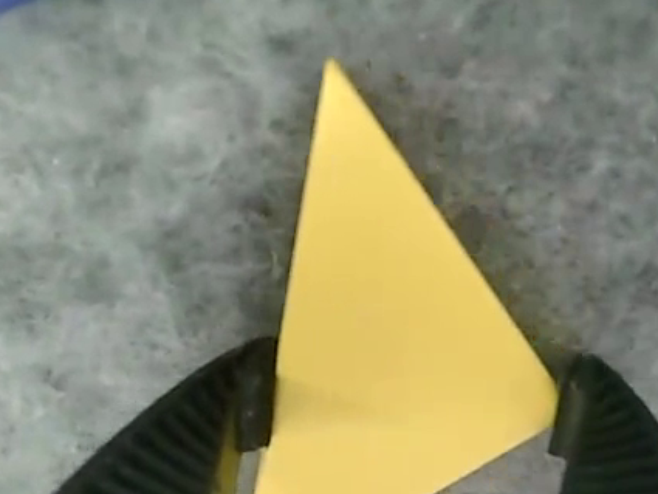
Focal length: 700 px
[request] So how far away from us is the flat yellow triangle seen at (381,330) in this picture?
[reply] 10.8 cm.
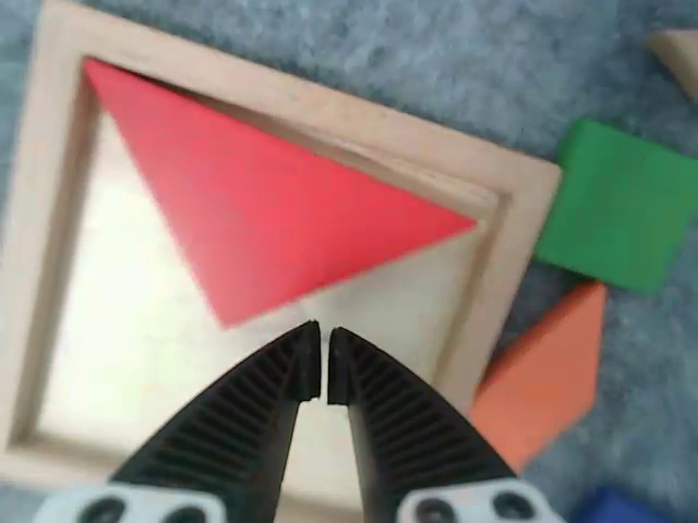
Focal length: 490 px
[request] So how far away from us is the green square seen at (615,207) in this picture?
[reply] 12.5 cm.
